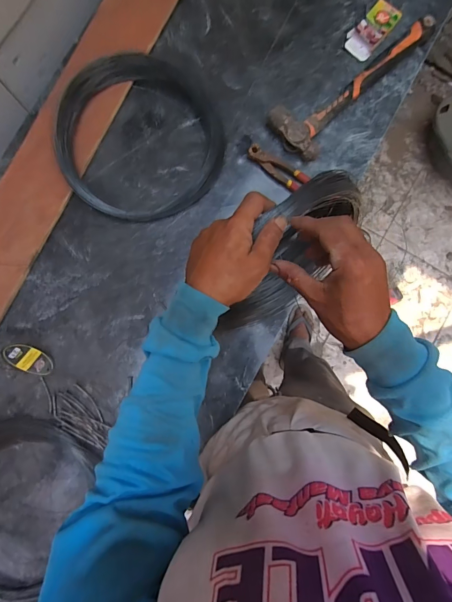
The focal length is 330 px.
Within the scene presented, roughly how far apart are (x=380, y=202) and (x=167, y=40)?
1.10 m

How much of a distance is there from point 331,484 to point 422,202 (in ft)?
4.74

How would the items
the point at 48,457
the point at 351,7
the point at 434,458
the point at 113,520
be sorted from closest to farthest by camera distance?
the point at 113,520 → the point at 434,458 → the point at 48,457 → the point at 351,7

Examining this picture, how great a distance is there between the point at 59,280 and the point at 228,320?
31.7 cm

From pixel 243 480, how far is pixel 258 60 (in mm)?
714

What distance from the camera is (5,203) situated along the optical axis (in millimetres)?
608

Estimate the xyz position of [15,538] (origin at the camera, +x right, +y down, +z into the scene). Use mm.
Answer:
(-365, 411, 578)

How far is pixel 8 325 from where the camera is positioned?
60.2 centimetres

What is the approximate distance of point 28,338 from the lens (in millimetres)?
604

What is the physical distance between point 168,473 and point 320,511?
0.15 m

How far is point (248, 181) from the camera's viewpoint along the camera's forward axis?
2.053ft

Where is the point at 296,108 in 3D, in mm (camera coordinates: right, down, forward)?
(134, -367, 635)

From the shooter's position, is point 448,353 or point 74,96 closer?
point 74,96

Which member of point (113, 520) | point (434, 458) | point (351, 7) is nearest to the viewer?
point (113, 520)

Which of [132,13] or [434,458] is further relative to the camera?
[132,13]

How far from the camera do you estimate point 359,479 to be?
316 millimetres

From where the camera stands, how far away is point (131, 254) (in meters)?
0.62

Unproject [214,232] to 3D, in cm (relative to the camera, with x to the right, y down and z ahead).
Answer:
(-1.2, -6.7, 32.4)

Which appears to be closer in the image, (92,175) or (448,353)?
(92,175)

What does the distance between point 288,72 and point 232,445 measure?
681 mm

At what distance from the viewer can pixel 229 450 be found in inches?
20.34

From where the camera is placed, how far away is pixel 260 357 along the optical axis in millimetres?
609

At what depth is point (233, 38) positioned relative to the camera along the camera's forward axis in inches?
25.39
